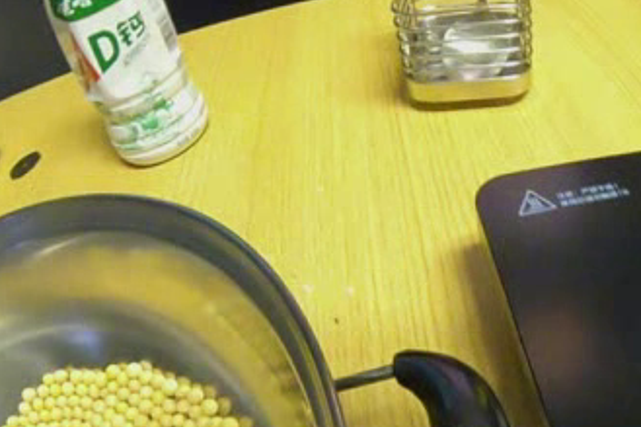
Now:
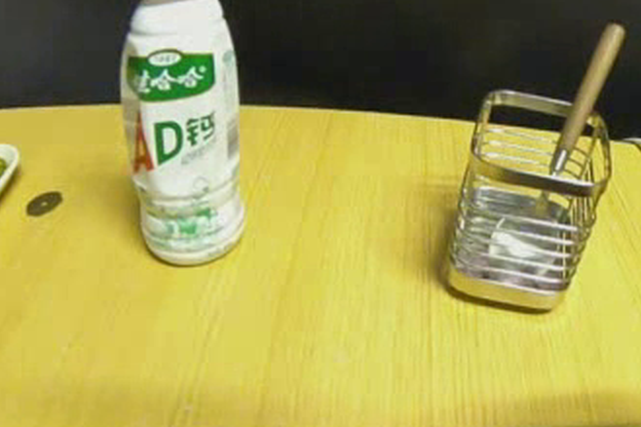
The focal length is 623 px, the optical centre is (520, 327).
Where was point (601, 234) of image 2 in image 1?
[556, 24]
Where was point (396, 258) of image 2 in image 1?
[357, 96]
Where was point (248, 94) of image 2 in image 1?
[182, 8]
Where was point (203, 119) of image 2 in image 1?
[131, 20]
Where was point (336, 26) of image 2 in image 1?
out of view
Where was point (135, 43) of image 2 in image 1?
out of view
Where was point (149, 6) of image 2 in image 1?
out of view
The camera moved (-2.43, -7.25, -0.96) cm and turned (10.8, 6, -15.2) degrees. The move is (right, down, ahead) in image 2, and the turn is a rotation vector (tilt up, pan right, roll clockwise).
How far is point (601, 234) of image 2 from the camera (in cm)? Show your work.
Same point in image 1: (556, 24)
Lens distortion: too large to triangulate
Depth: about 45.4 cm
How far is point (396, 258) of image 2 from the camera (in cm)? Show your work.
Same point in image 1: (357, 96)
Lens distortion: too large to triangulate
Depth: about 39.0 cm
